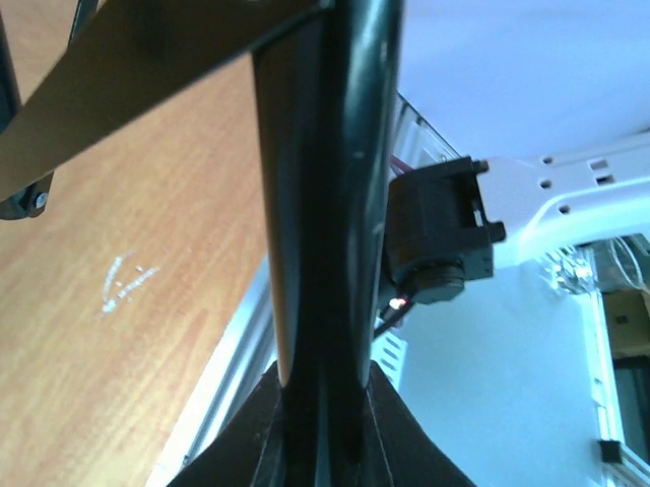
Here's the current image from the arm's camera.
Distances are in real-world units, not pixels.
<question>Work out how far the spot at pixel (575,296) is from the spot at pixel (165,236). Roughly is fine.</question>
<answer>684 mm</answer>
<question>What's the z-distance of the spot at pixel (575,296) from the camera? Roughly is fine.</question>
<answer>679 mm</answer>
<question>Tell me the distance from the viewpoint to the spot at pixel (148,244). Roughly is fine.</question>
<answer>273 mm</answer>
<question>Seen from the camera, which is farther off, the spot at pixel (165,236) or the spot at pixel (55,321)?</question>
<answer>The spot at pixel (165,236)</answer>
